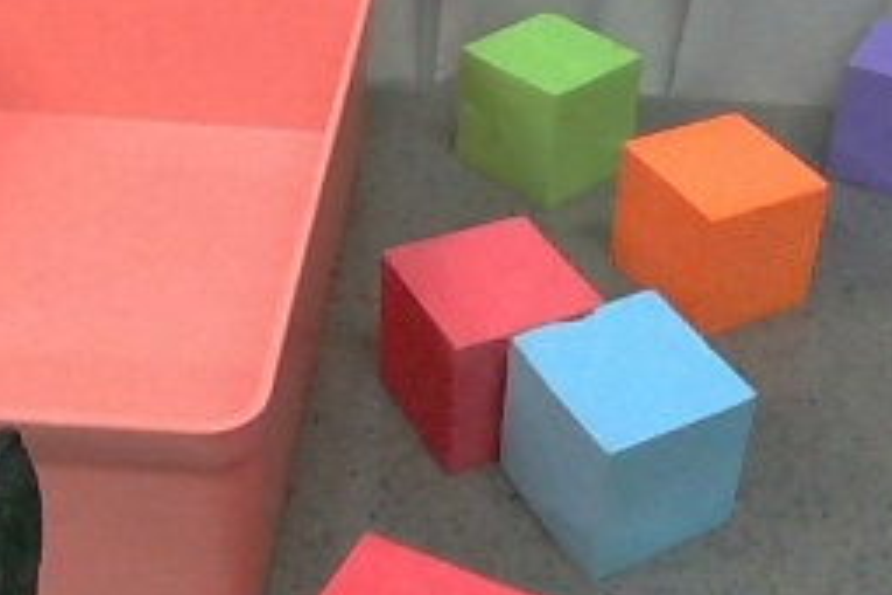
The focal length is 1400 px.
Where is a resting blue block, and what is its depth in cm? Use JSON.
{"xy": [620, 418], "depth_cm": 42.8}
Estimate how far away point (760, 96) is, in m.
0.723
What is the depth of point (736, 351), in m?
0.558
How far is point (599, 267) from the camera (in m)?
0.600
